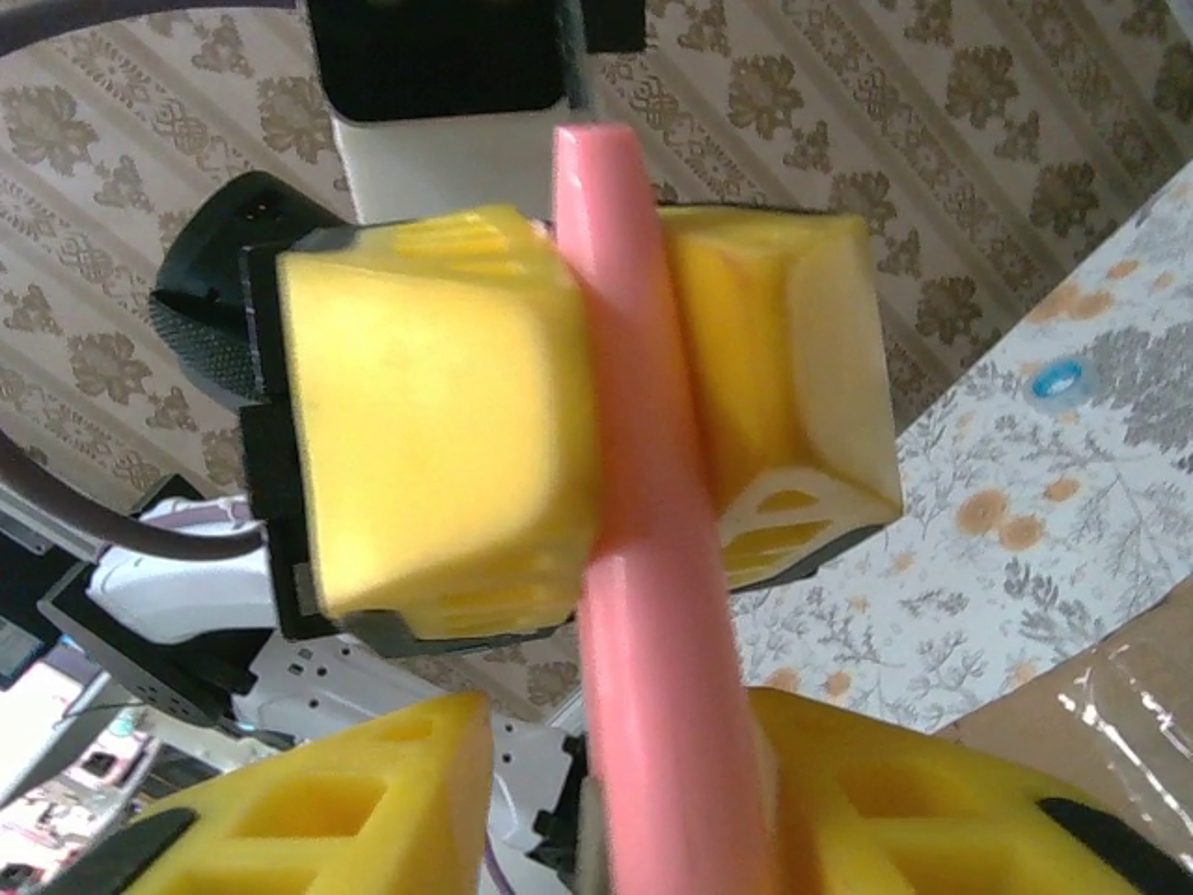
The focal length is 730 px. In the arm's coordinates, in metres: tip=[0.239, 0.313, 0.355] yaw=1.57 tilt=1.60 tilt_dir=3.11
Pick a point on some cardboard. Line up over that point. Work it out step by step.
Cardboard: at (1104, 722)
Going straight down, the gripper lands at: (611, 724)
Error right in the picture ≈ 0.042 m
Error up in the picture ≈ 0.093 m
Picture right, in the arm's axes = (cos(yaw), sin(yaw)) = (cos(1.57), sin(1.57)) = (0.001, 1.000)
Picture up, in the arm's axes = (-sin(yaw), cos(yaw)) = (-1.000, 0.001)
Move = error right × picture right + error up × picture up = 0.042 × (0.001, 1.000) + 0.093 × (-1.000, 0.001) = (-0.093, 0.042) m
Target = tip + move = (0.239, 0.313) + (-0.093, 0.042) = (0.146, 0.355) m
Distance to move = √((-0.093)² + 0.042²) = 0.102 m
Lined up to begin with (within 0.02 m)? 0.102 ≥ 0.02, so no
